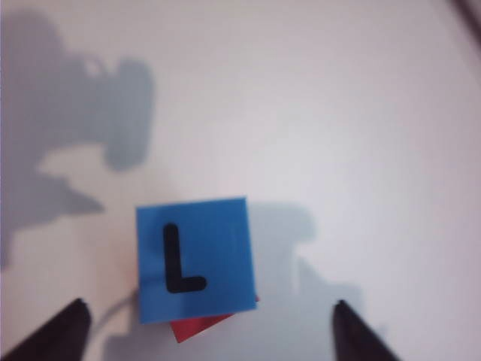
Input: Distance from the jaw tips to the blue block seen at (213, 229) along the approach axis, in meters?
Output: 0.053 m
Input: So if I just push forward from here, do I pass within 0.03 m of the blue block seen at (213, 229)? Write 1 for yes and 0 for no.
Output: 1
